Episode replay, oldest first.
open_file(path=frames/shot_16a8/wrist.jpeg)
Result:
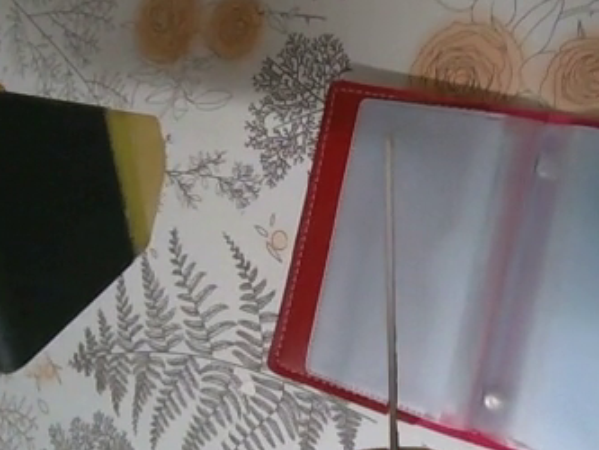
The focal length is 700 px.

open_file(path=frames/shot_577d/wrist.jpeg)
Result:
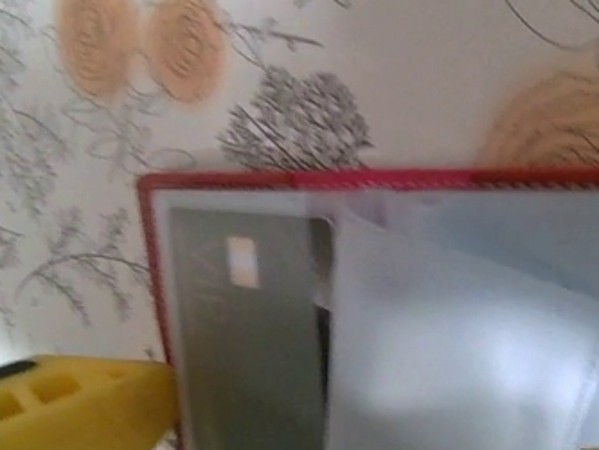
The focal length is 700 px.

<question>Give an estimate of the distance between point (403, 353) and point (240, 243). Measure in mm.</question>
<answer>47</answer>
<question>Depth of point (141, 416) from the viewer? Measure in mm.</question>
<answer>185</answer>
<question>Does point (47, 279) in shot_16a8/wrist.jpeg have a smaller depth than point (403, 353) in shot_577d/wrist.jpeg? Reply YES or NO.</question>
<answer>NO</answer>
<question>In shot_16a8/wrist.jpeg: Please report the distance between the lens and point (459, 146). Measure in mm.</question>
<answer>217</answer>
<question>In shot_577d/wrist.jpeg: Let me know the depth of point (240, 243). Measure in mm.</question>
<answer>158</answer>
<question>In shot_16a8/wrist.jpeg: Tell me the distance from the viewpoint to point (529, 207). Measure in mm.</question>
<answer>208</answer>
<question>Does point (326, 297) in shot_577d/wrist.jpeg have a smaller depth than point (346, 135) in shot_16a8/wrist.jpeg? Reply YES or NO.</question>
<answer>YES</answer>
